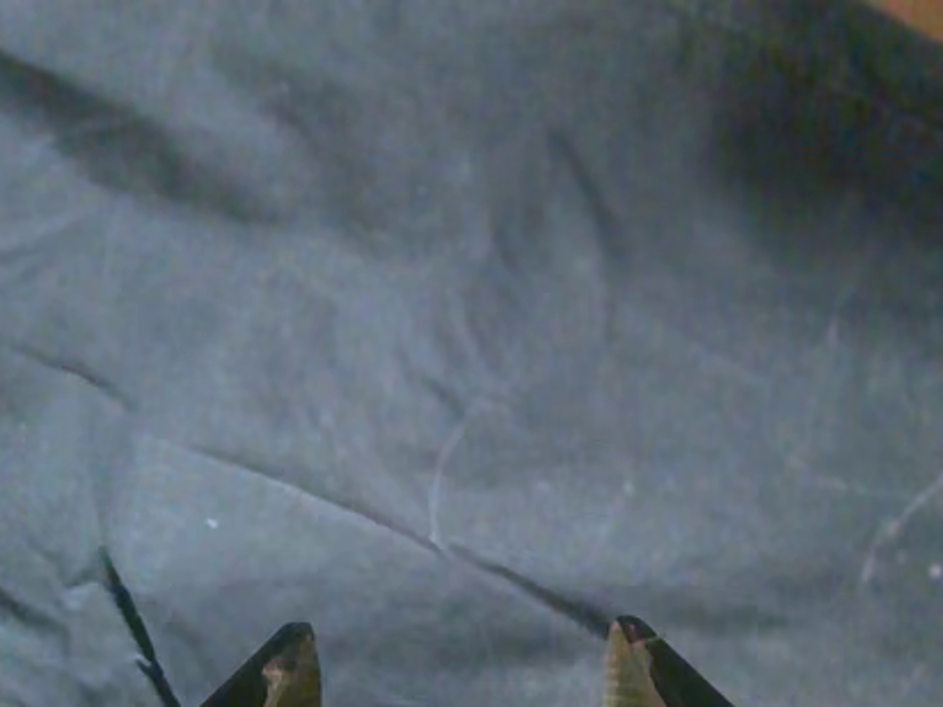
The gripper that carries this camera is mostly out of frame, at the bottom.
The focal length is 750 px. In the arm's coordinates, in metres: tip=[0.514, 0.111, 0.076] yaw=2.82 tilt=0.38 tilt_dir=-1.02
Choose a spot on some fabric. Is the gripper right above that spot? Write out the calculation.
Fabric: pixel (452, 323)
Going straight down, the gripper lands at: (564, 492)
Gap right in the image ≈ -0.028 m
Gap up in the image ≈ 0.039 m
Image right, in the arm's axes = (cos(yaw), sin(yaw)) = (cos(2.82), sin(2.82)) = (-0.949, 0.316)
Image up, in the arm's axes = (-sin(yaw), cos(yaw)) = (-0.316, -0.949)
Move = gap right · image right + gap up · image up = -0.028 · (-0.949, 0.316) + 0.039 · (-0.316, -0.949) = (0.014, -0.046) m
Target = tip + move = (0.514, 0.111) + (0.014, -0.046) = (0.528, 0.065) m
Length of the move = √(0.014² + (-0.046)²) = 0.048 m
Lined up (within 0.02 m)? 0.048 ≥ 0.02, so no
